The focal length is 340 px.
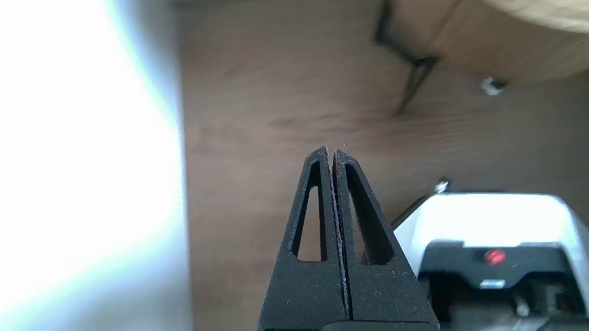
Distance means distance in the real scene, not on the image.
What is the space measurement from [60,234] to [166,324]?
0.435 meters

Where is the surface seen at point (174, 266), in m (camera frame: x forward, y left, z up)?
(0.923, 0.327, -0.275)

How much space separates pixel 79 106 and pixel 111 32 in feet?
0.707

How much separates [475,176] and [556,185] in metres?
0.231

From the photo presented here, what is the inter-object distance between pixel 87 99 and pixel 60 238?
0.834 feet

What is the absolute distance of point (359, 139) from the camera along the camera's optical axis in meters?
1.017

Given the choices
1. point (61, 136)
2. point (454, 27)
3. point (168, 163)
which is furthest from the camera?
point (168, 163)

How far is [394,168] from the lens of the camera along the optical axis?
1.000 m

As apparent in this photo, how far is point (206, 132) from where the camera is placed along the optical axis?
1062mm

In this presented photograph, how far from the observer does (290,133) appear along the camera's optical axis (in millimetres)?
1033

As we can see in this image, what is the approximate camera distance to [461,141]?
999 mm

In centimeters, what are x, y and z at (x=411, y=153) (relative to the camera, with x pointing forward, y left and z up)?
(100.4, -35.2, 3.6)

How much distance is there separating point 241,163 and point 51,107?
1.824 ft

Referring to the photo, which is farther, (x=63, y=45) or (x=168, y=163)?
(x=168, y=163)

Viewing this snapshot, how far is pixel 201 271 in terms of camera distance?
1018 mm

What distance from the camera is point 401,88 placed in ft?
3.373

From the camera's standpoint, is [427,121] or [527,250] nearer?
[527,250]

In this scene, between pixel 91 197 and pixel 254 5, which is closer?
pixel 91 197

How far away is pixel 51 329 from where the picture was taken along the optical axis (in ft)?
1.610

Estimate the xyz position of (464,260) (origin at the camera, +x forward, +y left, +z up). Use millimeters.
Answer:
(651, -335, -189)

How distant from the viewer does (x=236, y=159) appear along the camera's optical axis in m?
1.041

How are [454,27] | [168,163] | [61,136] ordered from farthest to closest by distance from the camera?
[168,163], [61,136], [454,27]

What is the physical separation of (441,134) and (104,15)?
2.991 feet
